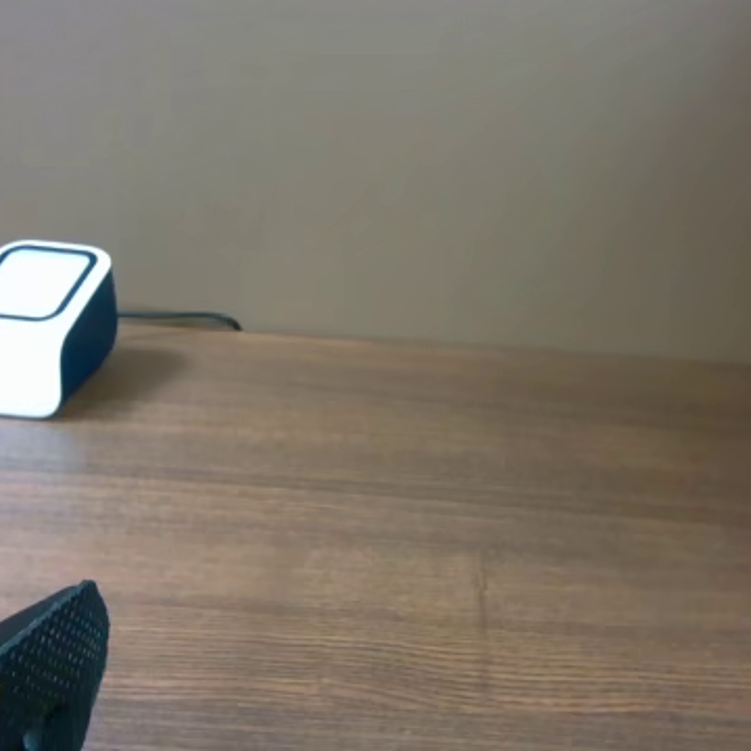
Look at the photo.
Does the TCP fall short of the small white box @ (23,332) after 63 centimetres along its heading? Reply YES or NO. NO.
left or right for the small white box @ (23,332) Left.
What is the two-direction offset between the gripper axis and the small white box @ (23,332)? Left: 27.1 centimetres, down: 8.9 centimetres.
